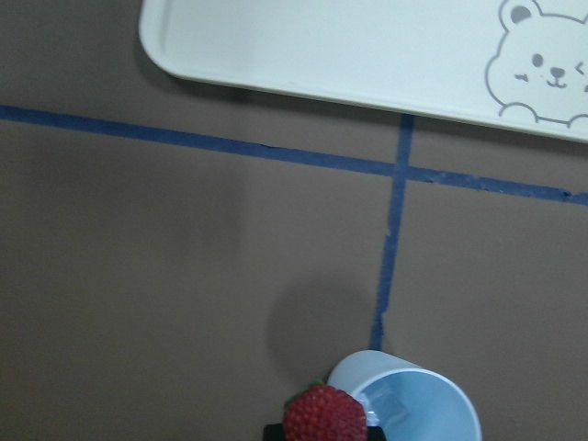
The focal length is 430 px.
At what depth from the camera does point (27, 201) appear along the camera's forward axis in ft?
0.931

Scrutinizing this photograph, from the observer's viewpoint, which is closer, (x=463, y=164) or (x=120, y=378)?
(x=120, y=378)

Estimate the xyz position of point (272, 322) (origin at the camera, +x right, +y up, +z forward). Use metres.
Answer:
(-0.015, -0.068, 0.294)

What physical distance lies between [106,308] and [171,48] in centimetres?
18.3

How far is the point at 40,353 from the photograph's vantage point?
0.280 meters

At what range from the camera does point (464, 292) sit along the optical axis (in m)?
0.307

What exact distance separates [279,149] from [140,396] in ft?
0.629

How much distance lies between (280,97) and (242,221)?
9.2 centimetres

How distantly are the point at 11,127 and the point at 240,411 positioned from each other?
9.65 inches

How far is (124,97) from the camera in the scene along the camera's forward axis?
11.53 inches

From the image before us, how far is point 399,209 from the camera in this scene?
30.6 cm

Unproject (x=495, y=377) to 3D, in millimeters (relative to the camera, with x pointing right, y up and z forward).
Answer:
(144, -111, 306)

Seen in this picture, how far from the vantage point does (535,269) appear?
0.313 metres

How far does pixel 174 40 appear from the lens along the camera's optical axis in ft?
0.973

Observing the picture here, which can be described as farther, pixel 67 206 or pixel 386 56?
pixel 386 56

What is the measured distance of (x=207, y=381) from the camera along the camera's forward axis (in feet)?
0.945

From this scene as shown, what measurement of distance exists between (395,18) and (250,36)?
4.21 inches

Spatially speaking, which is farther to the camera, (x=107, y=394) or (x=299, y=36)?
(x=299, y=36)

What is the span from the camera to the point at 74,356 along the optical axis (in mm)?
281

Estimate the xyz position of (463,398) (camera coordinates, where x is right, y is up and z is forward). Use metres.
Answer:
(0.089, -0.093, 0.226)

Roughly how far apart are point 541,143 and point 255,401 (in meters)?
0.279
